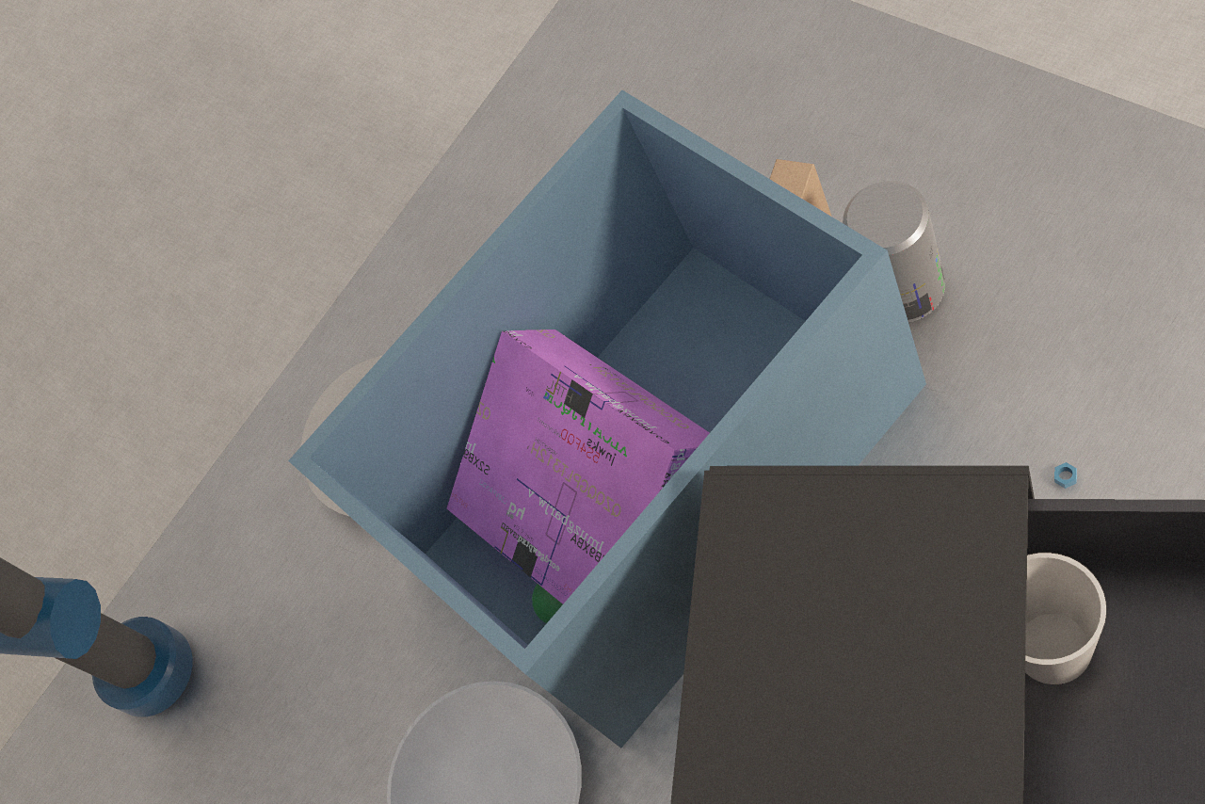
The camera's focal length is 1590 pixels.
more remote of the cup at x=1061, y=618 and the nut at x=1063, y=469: nut
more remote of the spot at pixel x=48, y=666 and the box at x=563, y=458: spot at pixel x=48, y=666
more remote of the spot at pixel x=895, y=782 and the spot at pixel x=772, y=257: spot at pixel x=772, y=257
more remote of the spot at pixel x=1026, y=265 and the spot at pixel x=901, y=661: spot at pixel x=1026, y=265
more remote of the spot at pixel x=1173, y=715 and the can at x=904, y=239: can at x=904, y=239
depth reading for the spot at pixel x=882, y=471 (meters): 1.02
